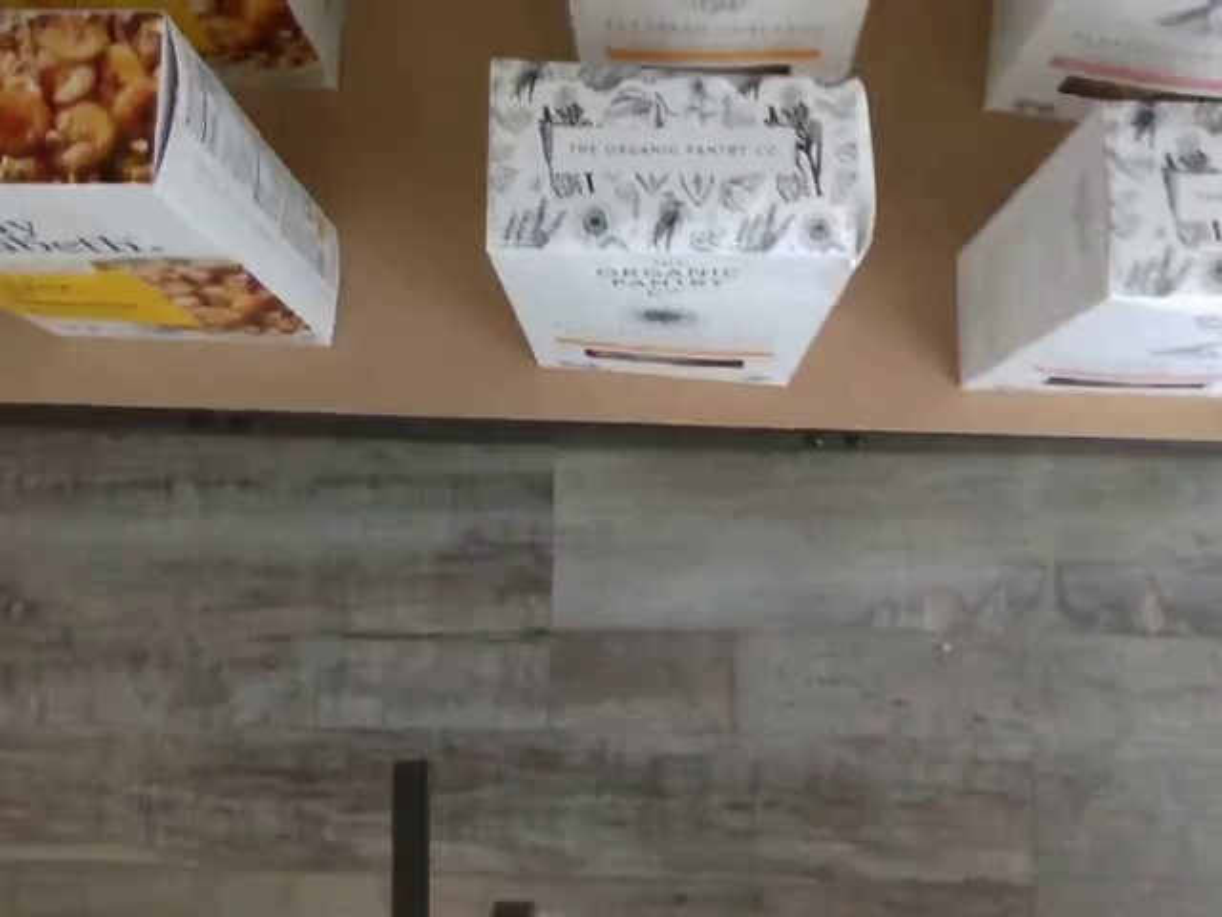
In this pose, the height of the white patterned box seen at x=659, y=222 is 19.3 centimeters.
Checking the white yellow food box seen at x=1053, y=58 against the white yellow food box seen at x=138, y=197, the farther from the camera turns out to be the white yellow food box seen at x=1053, y=58.
